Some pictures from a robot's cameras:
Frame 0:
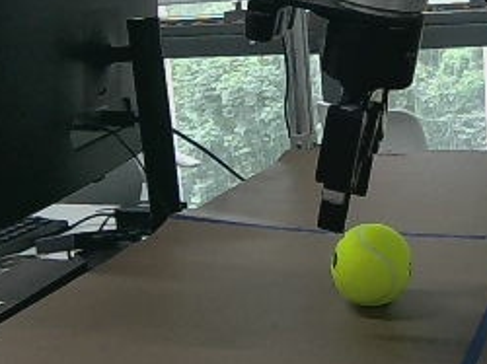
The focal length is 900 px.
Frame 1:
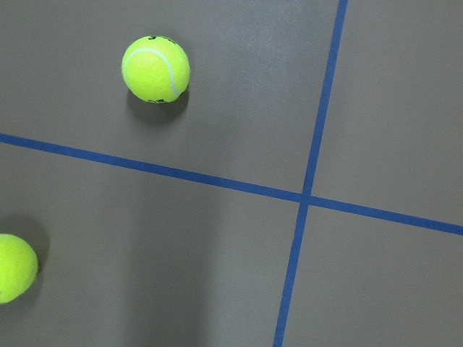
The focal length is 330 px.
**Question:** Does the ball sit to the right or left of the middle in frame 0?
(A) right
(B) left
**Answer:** (A) right

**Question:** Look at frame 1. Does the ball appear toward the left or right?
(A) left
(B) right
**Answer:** (A) left

